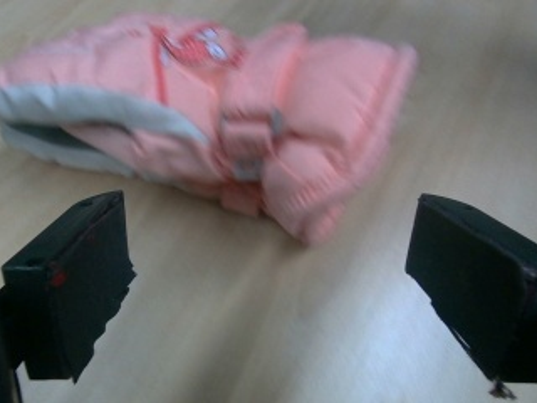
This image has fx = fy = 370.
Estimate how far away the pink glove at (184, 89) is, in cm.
16.3
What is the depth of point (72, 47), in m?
0.163
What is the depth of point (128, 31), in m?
0.173
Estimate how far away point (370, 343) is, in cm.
18.5
